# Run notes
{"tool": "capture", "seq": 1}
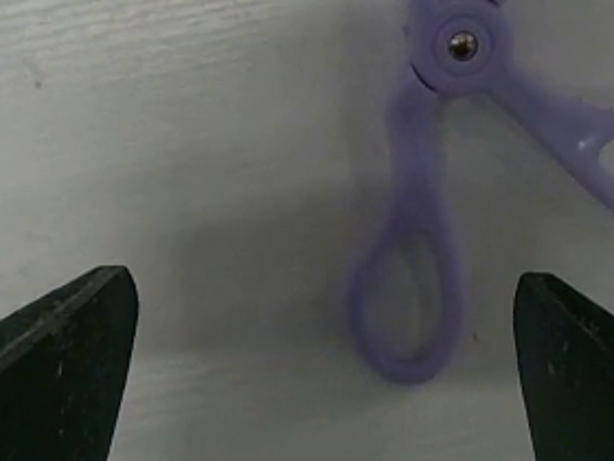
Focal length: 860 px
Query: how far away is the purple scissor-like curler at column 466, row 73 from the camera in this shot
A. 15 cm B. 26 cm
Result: A
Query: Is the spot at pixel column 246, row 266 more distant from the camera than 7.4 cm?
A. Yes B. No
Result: A
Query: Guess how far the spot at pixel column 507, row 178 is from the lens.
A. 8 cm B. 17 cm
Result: B
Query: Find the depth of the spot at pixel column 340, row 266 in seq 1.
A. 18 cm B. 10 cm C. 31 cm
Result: A
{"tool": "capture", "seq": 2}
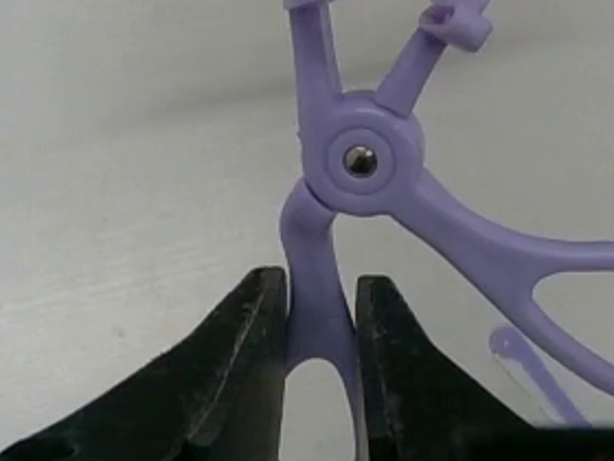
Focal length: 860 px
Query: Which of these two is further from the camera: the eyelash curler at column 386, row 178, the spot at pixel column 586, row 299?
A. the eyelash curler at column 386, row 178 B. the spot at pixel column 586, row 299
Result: B
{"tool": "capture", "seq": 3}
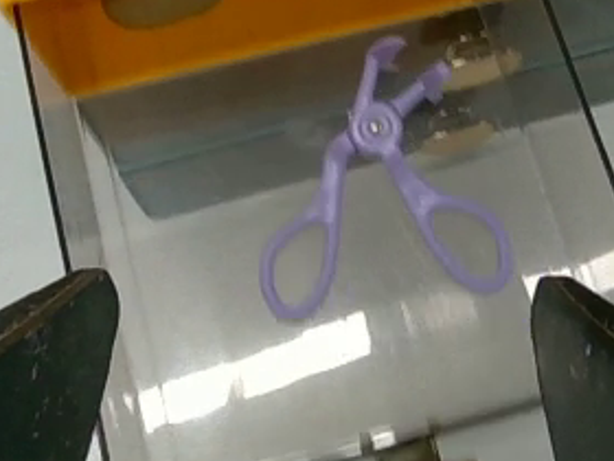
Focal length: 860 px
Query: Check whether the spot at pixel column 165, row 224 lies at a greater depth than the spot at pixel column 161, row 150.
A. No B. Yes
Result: B
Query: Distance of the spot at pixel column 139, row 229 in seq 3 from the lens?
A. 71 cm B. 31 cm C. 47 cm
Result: C
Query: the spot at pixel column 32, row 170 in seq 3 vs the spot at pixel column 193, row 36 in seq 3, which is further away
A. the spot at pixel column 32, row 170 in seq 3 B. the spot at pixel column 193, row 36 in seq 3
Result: A
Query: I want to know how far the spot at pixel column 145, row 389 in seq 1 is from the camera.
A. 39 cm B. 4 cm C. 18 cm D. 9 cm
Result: C
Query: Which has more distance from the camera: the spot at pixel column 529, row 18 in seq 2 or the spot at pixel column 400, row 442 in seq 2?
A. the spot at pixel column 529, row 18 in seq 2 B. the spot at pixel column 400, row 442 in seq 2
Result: A
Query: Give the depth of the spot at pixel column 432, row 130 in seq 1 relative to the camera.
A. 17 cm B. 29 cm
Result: A
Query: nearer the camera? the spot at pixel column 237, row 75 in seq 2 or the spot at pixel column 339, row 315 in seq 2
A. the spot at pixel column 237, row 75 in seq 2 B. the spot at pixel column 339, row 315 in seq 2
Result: B
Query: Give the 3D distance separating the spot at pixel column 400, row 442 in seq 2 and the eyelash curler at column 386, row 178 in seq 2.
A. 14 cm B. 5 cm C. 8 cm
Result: C
